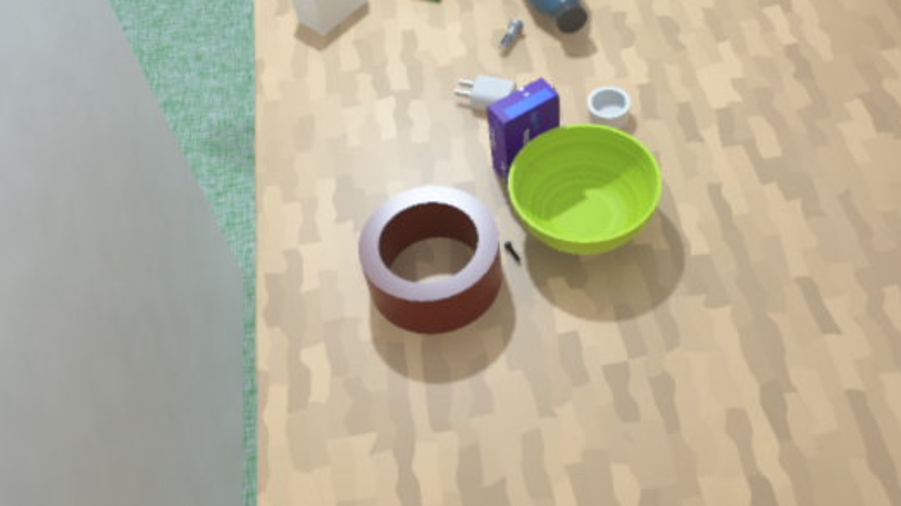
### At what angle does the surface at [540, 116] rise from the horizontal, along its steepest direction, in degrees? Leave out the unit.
89

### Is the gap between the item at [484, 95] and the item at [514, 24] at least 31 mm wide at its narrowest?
yes

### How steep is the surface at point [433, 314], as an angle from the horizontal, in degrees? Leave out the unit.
90

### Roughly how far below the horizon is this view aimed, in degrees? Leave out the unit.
54

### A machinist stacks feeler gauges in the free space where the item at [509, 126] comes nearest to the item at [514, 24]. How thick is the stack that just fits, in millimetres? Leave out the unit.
115

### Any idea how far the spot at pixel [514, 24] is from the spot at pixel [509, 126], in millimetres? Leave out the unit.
194

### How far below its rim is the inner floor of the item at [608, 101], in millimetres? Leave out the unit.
14

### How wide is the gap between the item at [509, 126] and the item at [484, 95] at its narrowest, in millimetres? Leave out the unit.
42

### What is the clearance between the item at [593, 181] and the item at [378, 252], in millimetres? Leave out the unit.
19

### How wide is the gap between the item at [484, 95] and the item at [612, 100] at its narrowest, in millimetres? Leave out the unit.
68

